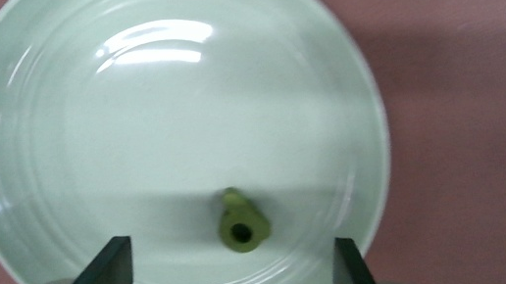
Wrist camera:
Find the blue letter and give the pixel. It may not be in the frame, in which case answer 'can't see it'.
can't see it
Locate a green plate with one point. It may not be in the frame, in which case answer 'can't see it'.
(57, 75)
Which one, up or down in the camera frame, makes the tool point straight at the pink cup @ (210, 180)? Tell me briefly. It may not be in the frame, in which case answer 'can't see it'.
can't see it
